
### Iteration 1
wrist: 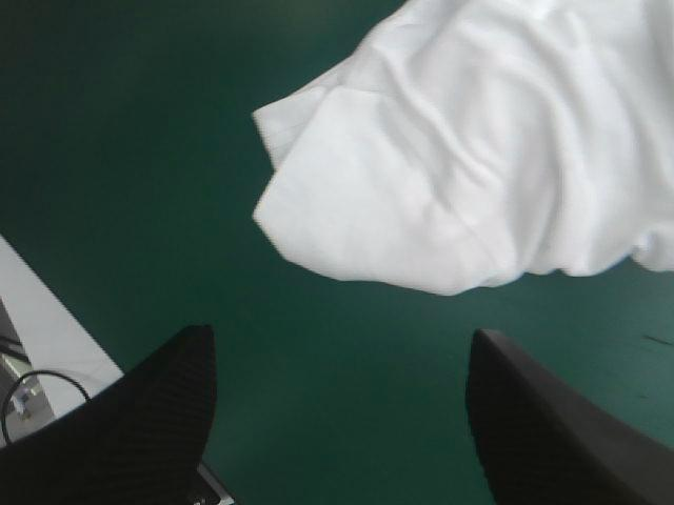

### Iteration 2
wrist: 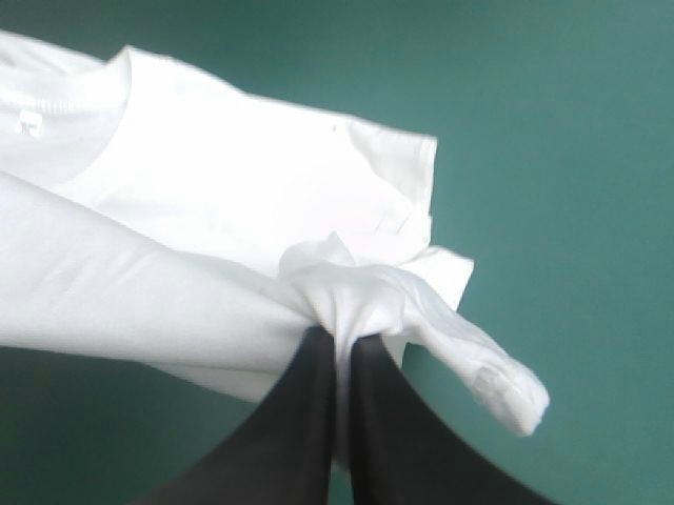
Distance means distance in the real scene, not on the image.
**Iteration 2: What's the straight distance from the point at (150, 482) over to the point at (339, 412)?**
23.2 centimeters.

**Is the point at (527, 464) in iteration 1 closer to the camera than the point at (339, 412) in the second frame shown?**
Yes.

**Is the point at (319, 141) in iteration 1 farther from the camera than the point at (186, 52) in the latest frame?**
No.

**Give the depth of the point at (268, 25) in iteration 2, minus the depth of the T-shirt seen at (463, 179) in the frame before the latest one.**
12.9 centimeters.

